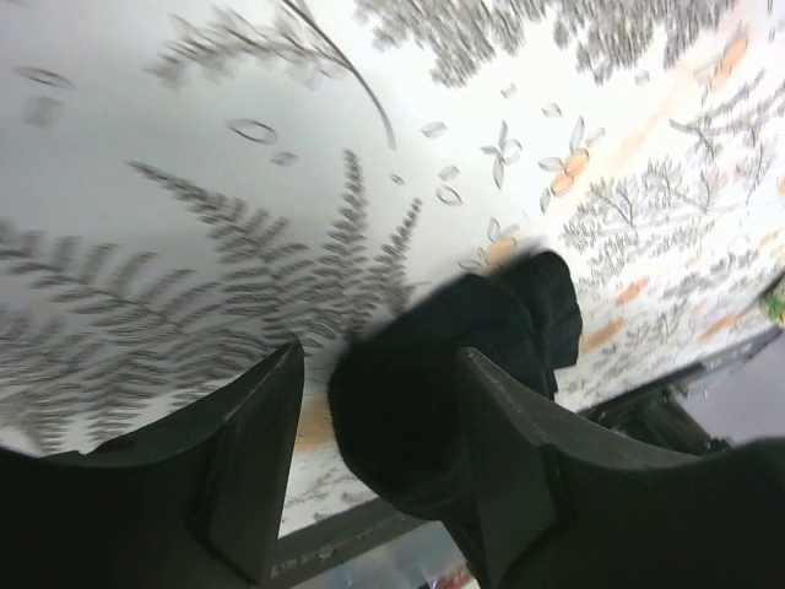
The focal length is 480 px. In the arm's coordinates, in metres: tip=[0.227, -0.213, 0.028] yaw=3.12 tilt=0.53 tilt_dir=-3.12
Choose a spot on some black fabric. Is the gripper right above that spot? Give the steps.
Black fabric: at (394, 404)
Going straight down, the gripper lands at: (358, 327)
Error right in the image ≈ 0.000 m
Error up in the image ≈ -0.015 m
Image right, in the arm's axes = (cos(yaw), sin(yaw)) = (cos(3.12), sin(3.12)) = (-1.000, 0.022)
Image up, in the arm's axes = (-sin(yaw), cos(yaw)) = (-0.022, -1.000)
Move = error right × image right + error up × image up = 0.000 × (-1.000, 0.022) + (-0.015) × (-0.022, -1.000) = (0.000, 0.015) m
Goal = tip + move = (0.227, -0.213) + (0.000, 0.015) = (0.227, -0.198) m
Distance to move = √(0.000² + 0.015²) = 0.015 m
Lined up (within 0.02 m)? 0.015 < 0.02, so yes
